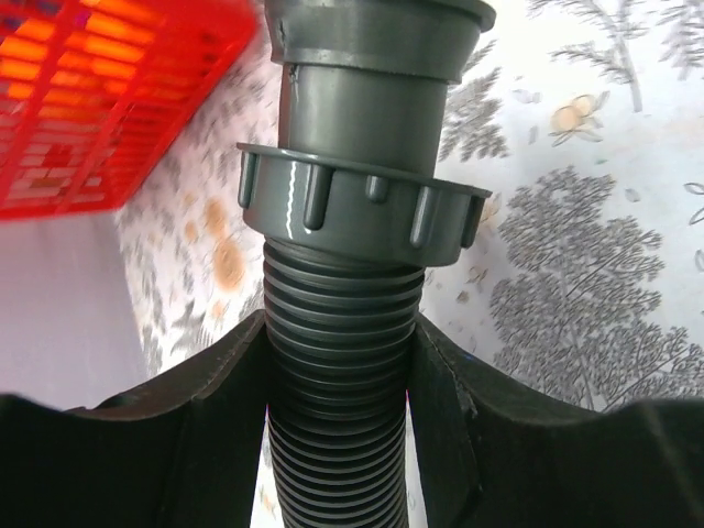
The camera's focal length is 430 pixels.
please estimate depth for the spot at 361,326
around 0.11 m
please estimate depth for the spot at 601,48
around 0.17 m
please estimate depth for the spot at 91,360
around 0.43 m
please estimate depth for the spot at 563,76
around 0.18 m
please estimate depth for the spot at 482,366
around 0.10 m
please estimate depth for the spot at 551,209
around 0.19 m
